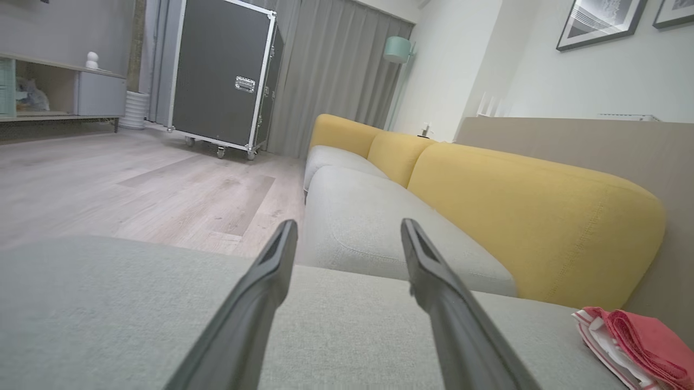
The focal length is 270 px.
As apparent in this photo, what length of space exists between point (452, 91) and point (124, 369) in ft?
7.750

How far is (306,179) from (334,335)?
1.706 m

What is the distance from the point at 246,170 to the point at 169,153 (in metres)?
0.618

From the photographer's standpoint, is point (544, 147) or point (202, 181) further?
point (202, 181)

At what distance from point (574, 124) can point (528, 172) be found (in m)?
0.441

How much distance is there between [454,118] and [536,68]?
0.565 m

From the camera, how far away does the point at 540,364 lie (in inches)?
12.43

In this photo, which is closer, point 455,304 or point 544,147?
point 455,304

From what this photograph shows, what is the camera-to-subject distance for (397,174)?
1866 millimetres

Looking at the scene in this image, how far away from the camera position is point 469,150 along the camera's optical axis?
1.270 metres

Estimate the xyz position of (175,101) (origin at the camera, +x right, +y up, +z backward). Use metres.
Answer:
(-1.472, 0.910, -2.239)

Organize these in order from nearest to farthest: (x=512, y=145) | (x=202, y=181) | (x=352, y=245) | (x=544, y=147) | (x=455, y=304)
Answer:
(x=455, y=304) < (x=352, y=245) < (x=544, y=147) < (x=512, y=145) < (x=202, y=181)

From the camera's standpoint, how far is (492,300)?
47.3 cm

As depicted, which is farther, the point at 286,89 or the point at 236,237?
the point at 286,89

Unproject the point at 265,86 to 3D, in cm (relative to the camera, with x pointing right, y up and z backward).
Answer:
(-74.8, 111.1, -243.0)

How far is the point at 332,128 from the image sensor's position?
9.097 feet

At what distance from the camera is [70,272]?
0.275 meters

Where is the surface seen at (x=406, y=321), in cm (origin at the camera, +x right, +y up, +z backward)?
(7.7, -14.8, -33.7)

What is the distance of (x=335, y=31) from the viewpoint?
3.266 metres

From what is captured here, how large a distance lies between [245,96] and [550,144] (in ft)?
7.383

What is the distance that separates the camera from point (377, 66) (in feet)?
11.375

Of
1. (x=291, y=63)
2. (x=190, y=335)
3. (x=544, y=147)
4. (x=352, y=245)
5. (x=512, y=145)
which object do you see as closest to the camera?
(x=190, y=335)

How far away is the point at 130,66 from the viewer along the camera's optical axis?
2510 millimetres
